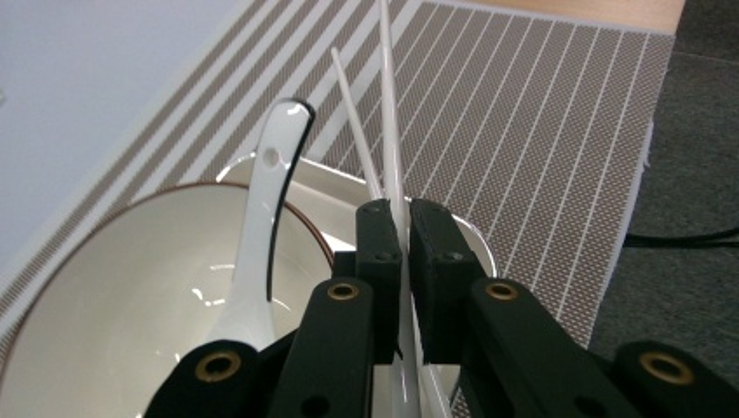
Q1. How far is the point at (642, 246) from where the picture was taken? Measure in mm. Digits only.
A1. 821

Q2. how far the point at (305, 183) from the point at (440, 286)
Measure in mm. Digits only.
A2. 144

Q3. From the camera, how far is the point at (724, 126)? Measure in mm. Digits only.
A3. 905

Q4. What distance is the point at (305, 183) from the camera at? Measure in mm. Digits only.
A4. 209

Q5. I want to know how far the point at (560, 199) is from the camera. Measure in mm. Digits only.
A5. 182

